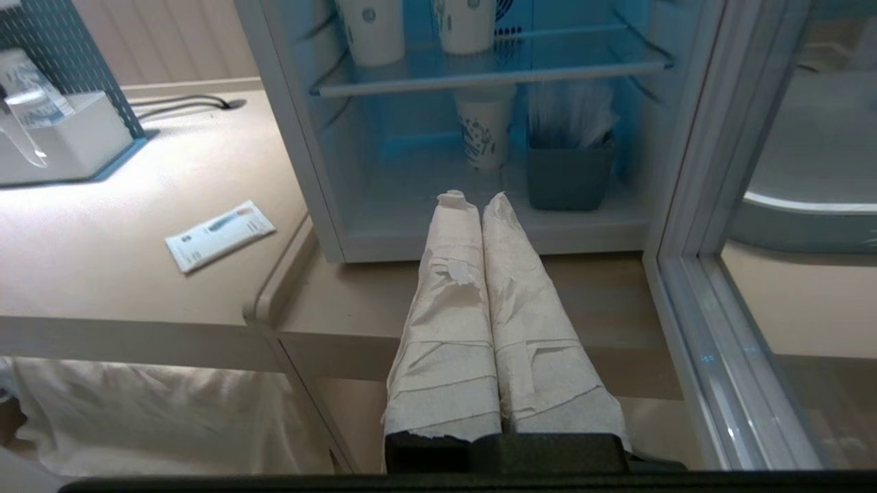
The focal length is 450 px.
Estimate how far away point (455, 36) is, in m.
0.42
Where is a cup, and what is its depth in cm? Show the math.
Position in the image: (379, 42)
Opposite edges: (345, 33), (403, 33)
Size in pixels = 403 - 345 = 58 px
Actual size ~ 5.4 cm
Depth = focal length * actual size / size in pixels = 450 * 5.4 / 58 = 41.9 cm
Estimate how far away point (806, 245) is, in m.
0.46
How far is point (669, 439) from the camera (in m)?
0.68
